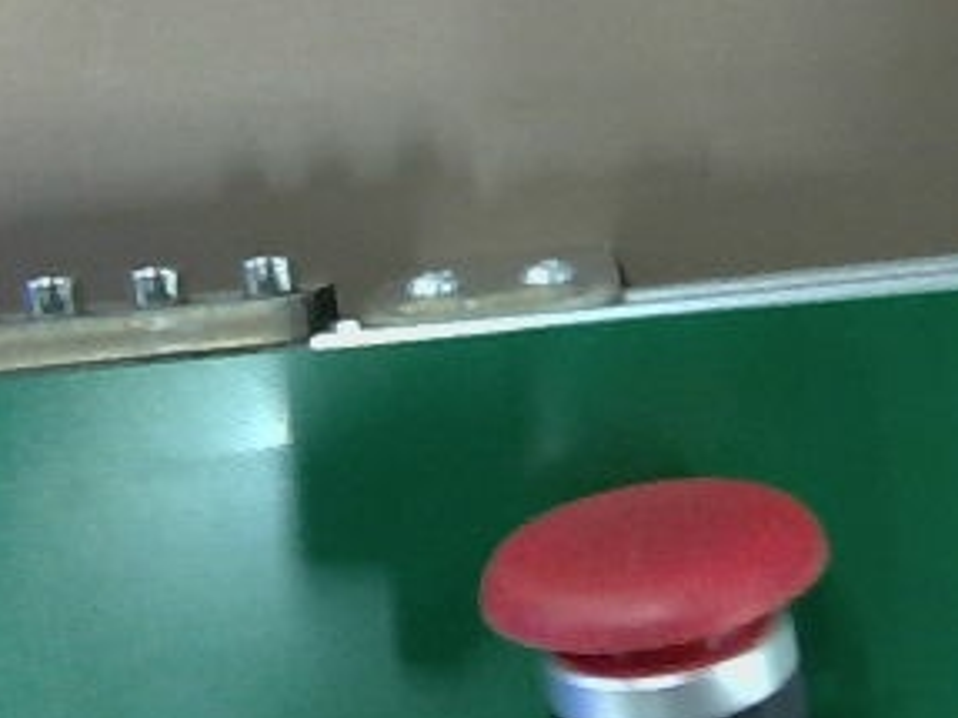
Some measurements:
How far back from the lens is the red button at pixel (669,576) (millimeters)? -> 175
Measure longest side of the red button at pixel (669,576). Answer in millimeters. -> 41
